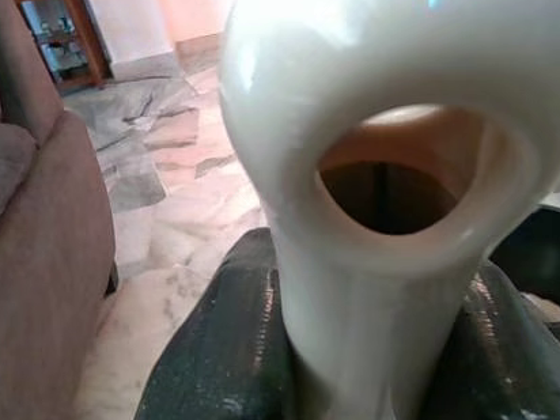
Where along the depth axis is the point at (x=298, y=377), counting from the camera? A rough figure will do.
7 cm.
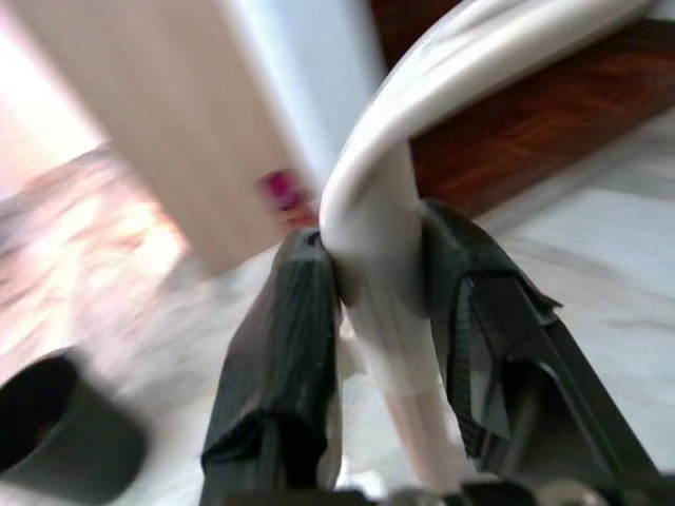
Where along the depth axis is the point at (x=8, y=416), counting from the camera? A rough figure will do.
89 cm.
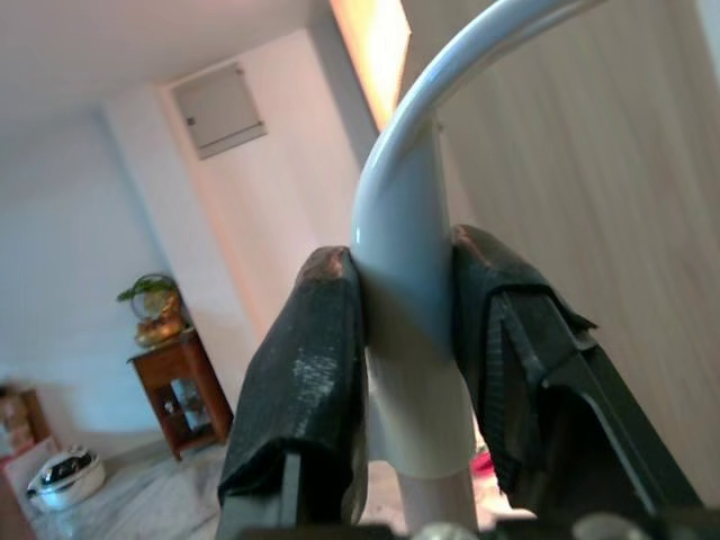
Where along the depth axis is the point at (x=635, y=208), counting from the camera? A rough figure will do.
76 cm.
